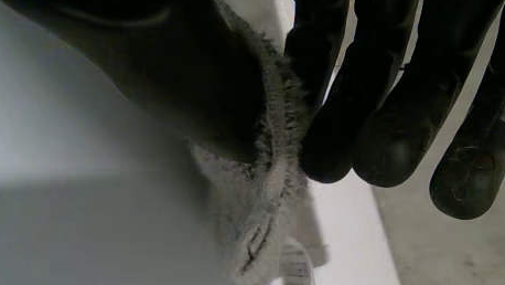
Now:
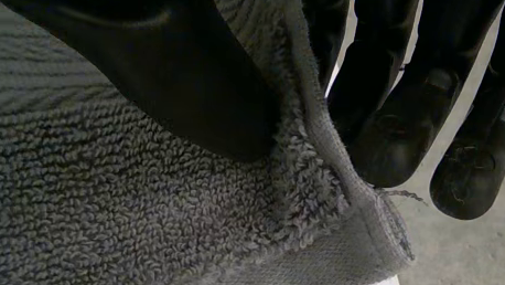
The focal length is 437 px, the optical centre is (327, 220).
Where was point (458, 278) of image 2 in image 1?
out of view
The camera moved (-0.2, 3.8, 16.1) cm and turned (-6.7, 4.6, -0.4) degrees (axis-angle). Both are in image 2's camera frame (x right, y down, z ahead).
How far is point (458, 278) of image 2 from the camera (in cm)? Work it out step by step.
In image 1: out of view, so can't triangulate
Estimated depth ≈ 49.8 cm
